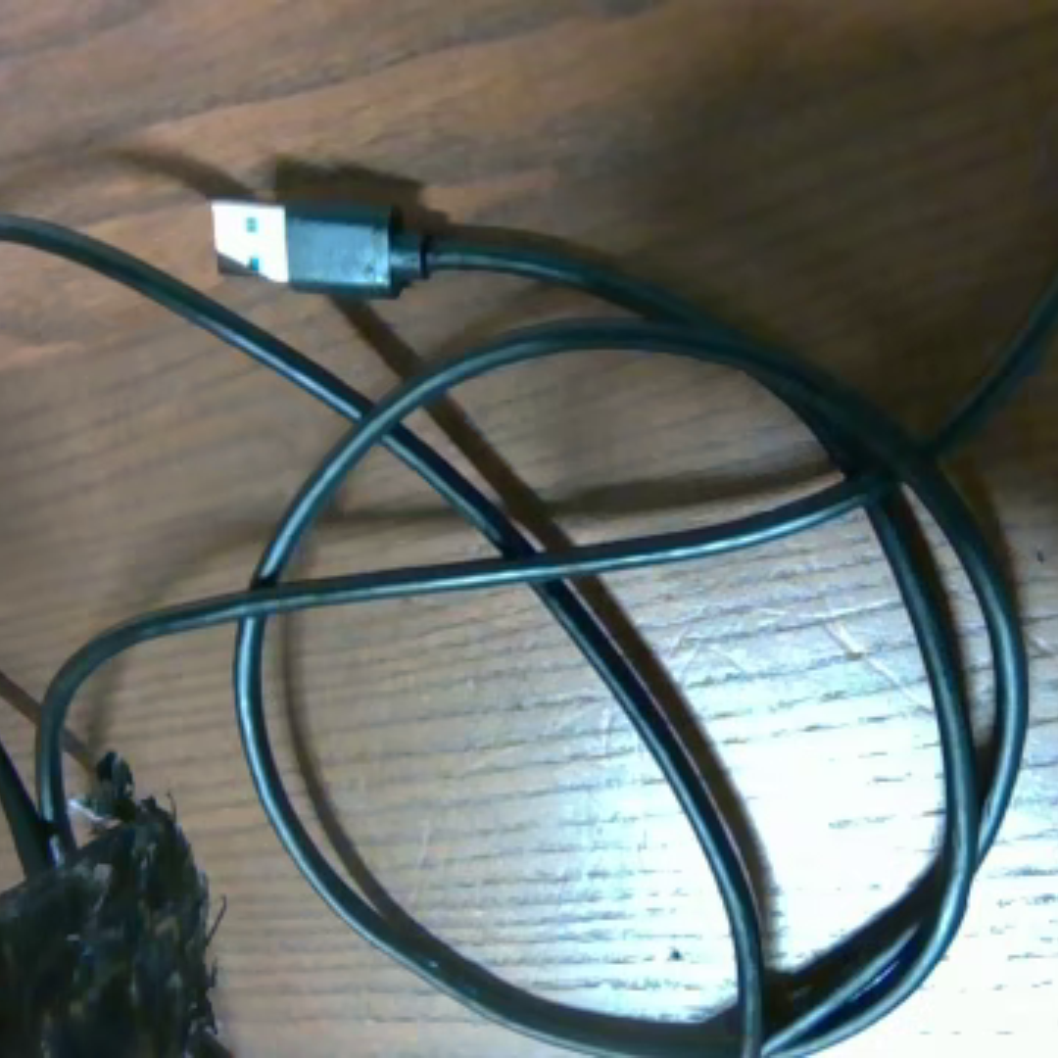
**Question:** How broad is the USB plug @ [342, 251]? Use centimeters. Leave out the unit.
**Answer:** 1.3

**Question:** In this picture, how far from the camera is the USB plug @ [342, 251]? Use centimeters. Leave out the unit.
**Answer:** 15.1

